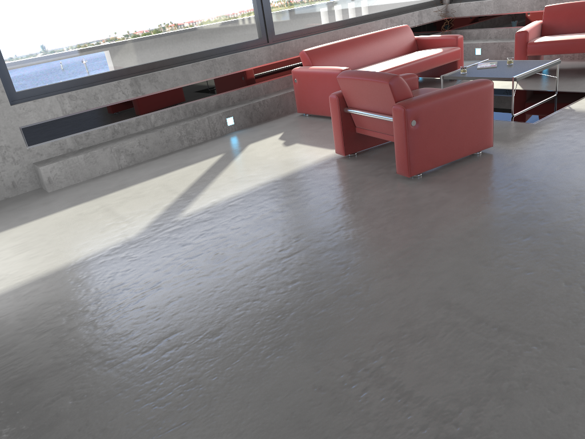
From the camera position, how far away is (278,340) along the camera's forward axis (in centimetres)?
265

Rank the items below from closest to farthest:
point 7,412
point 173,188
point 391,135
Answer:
point 7,412
point 391,135
point 173,188

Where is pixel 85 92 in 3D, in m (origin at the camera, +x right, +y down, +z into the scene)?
(-2.46, -1.51, 6.03)

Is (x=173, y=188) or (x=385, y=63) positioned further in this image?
(x=385, y=63)

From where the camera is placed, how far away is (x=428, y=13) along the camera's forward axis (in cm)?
948

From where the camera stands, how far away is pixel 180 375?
2.51m

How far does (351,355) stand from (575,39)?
623cm

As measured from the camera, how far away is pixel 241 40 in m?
7.34

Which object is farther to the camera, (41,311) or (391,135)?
(391,135)

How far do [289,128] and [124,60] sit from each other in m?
2.24

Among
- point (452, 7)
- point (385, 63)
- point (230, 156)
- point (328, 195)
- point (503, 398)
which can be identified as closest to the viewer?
point (503, 398)

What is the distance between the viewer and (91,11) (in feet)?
19.7

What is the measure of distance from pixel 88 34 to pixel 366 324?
5195mm

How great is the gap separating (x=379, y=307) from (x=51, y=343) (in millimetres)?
1903

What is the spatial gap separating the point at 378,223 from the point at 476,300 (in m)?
1.16

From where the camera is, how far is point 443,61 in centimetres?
741

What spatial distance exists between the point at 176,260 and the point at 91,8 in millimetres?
3943

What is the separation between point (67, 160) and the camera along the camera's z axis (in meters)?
5.77

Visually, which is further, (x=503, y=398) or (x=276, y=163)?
(x=276, y=163)

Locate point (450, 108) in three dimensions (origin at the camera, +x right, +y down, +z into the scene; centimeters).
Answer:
(135, -94, 433)

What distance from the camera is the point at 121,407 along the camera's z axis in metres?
2.37

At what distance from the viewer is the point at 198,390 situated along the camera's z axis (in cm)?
240

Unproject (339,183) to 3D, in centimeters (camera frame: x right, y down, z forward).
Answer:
(42, -32, 460)
